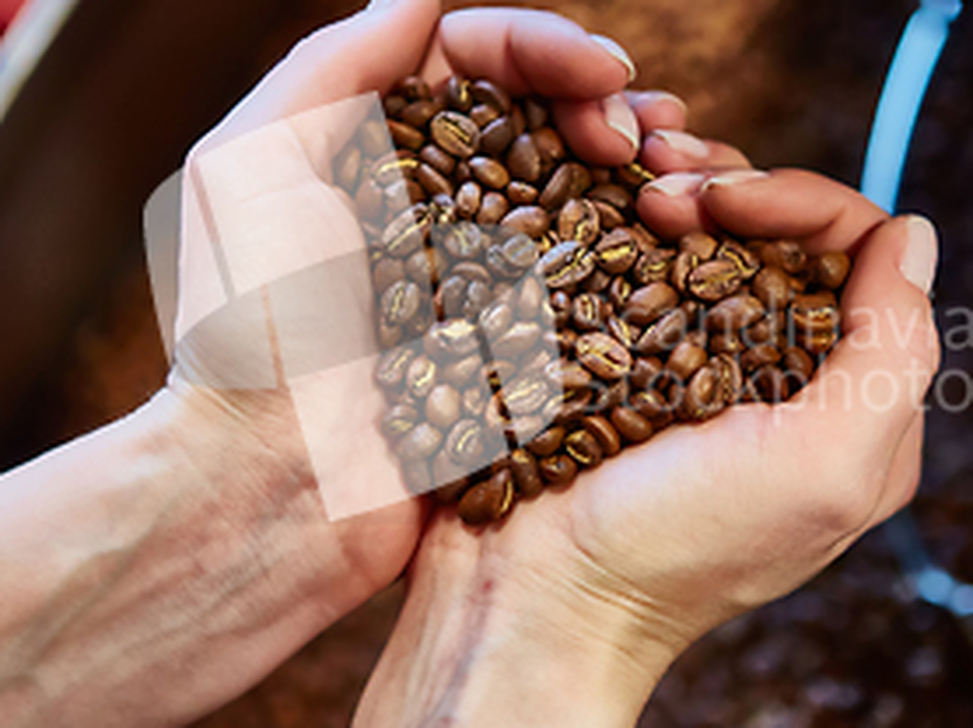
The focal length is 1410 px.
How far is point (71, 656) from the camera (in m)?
0.30
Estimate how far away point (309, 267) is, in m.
0.30
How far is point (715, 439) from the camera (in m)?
0.29
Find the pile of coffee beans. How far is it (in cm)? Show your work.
Position in the image: (554, 302)
Edge pixels: (337, 180), (792, 393)
Size in the image = sqrt((792 - 337)^2 + (393 - 180)^2) = 502 px
Actual size ≈ 10.5 cm
Distance = focal length * actual size / size in the image = 1410 * 10.5 / 502 = 29.5 cm
